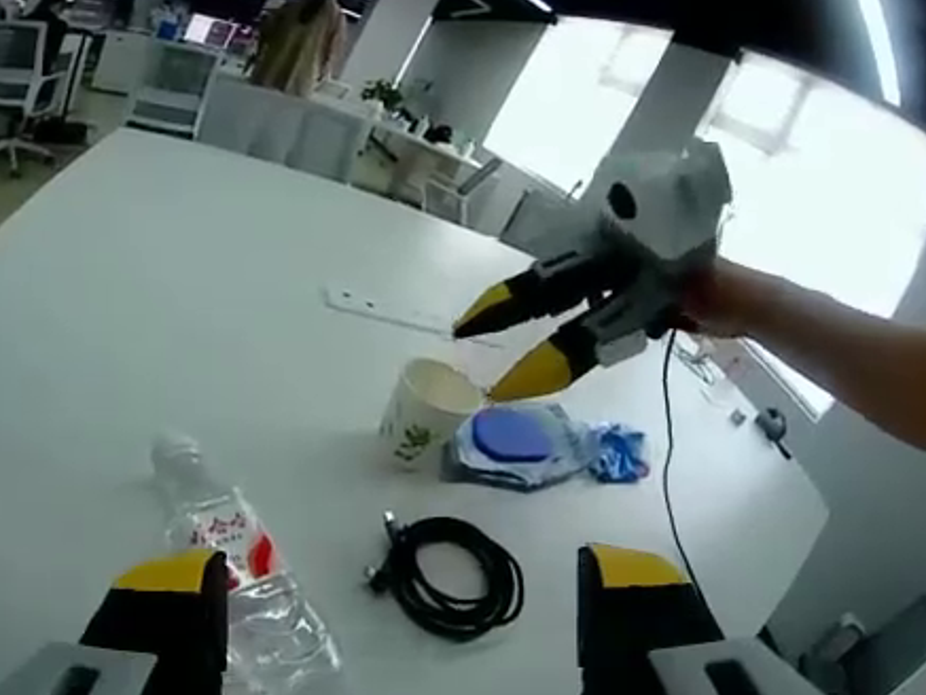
Where in the image can you see the paper cup? -> (429, 412)
At which pixel can you see a white table, and how far away, in metres? -> (73, 342), 0.310m
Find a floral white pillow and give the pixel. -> This image doesn't seem to have a floral white pillow in it.
Give the pixel coordinates of a blue wet-wipe pack. -> (528, 446)
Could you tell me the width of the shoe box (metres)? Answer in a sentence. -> I don't see a shoe box.
Locate the white power strip and estimate the distance from the camera (metres). -> (386, 306), 0.617m
